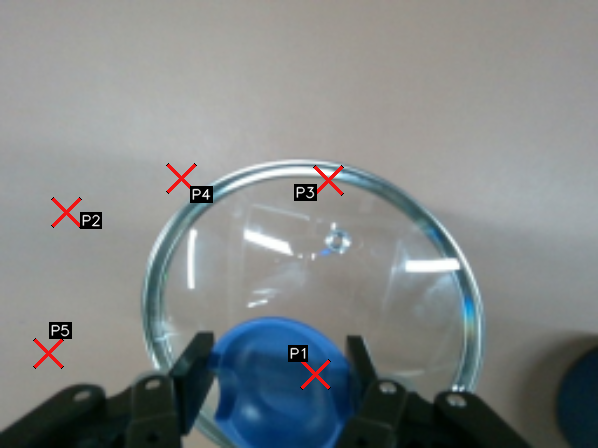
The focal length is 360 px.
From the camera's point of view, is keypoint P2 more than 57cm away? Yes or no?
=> No.
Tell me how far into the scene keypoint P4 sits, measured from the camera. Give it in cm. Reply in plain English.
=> The distance from the camera to keypoint P4 comes out to 40.1cm.
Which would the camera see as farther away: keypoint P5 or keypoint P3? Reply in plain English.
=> Of the pair keypoint P5 and keypoint P3, the one farther out is keypoint P5.
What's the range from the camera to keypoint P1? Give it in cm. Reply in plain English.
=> The estimated depth of keypoint P1 from the camera is 14.0cm.
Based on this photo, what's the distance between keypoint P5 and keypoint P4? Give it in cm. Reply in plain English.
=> A string stretched from keypoint P5 to keypoint P4 would measure 27.2cm.
